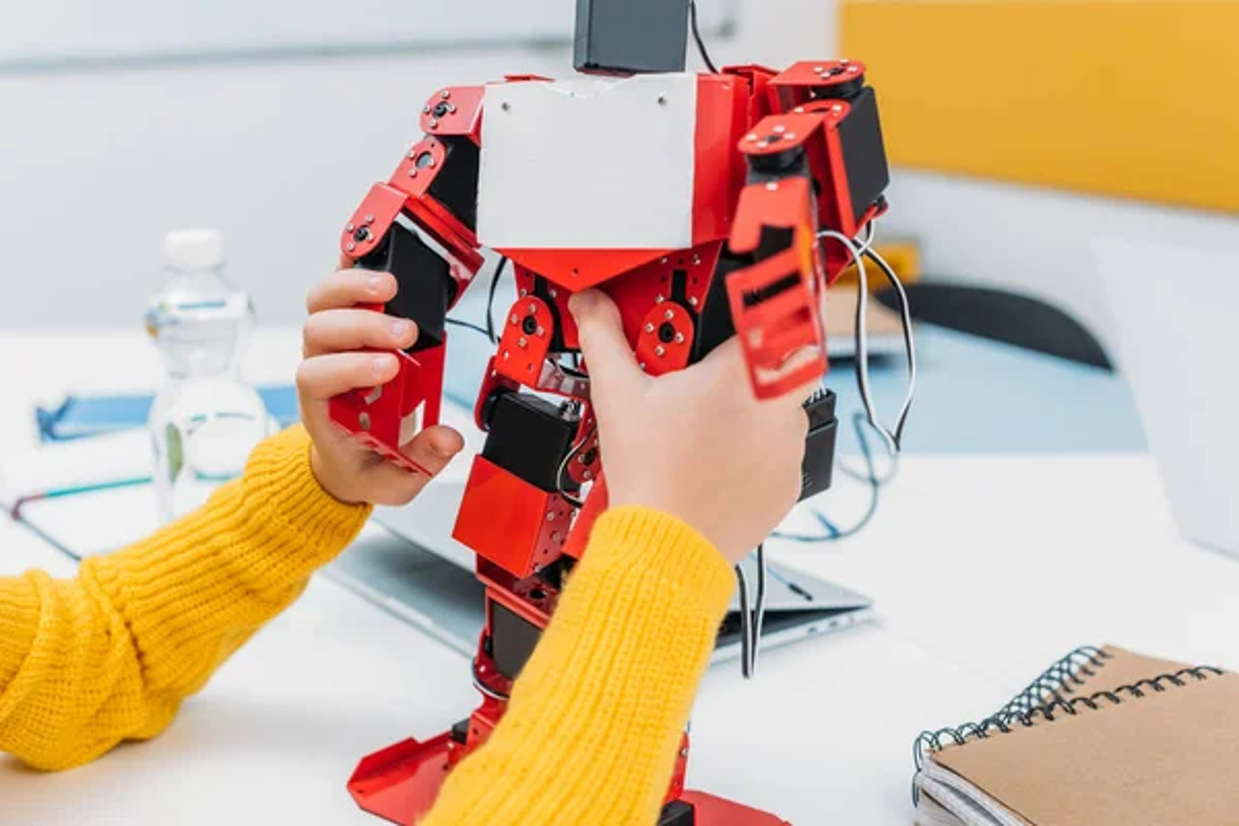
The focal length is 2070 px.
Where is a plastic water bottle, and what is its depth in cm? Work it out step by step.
Location: (201, 376)
Edges: (201, 230), (201, 504)
Size in the image = 504 - 230 = 274 px
Real size ~ 18.3 cm
Depth = focal length * real size / size in the image = 2070 * 18.3 / 274 = 138.3 cm
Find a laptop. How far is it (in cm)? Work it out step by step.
Location: (457, 597)
Edges: (350, 548), (870, 618)
Size in the image = sqrt((870 - 350)**2 + (618 - 548)**2) = 525 px
Real size ~ 30.7 cm
Depth = focal length * real size / size in the image = 2070 * 30.7 / 525 = 121.0 cm
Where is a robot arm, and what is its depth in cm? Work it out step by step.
Location: (422, 265)
Edges: (385, 455), (451, 91)
Size in the image = sqrt((451 - 385)**2 + (455 - 91)**2) = 370 px
Real size ~ 17.5 cm
Depth = focal length * real size / size in the image = 2070 * 17.5 / 370 = 97.9 cm
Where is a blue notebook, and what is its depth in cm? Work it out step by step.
Location: (135, 414)
Edges: (36, 420), (296, 401)
Size in the image = sqrt((296 - 36)**2 + (420 - 401)**2) = 261 px
Real size ~ 19.1 cm
Depth = focal length * real size / size in the image = 2070 * 19.1 / 261 = 151.5 cm
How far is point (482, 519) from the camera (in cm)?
98.7
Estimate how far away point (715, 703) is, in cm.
108.5
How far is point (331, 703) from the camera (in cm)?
108.5
